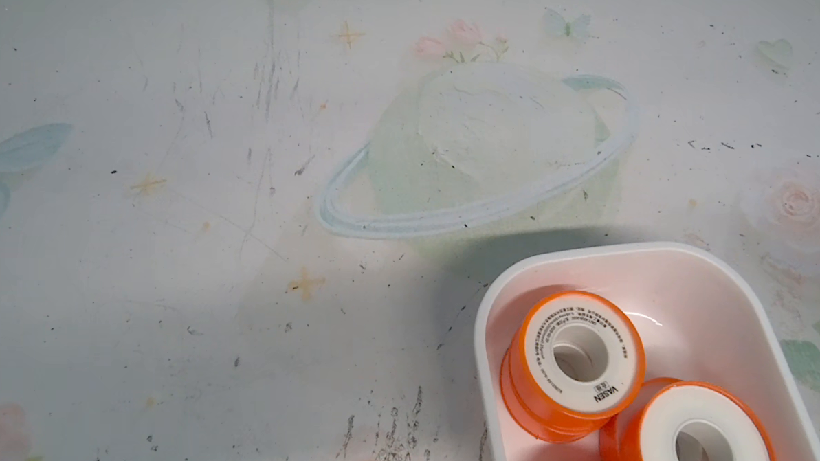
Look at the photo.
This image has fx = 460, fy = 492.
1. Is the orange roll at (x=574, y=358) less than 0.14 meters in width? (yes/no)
Yes.
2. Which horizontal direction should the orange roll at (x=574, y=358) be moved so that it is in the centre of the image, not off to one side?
Left.
